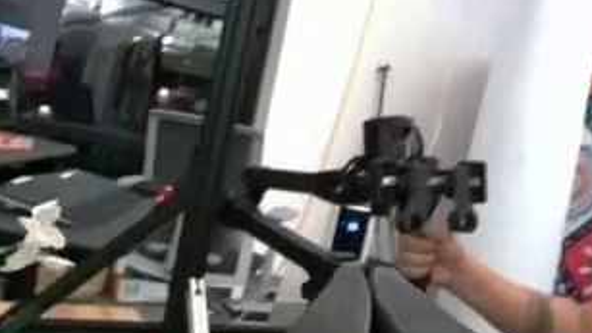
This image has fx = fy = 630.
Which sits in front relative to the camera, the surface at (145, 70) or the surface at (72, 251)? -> the surface at (72, 251)
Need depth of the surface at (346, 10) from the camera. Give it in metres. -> 3.46 m
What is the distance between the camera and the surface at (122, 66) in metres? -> 3.75 m
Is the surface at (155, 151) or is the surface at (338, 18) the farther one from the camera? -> the surface at (338, 18)
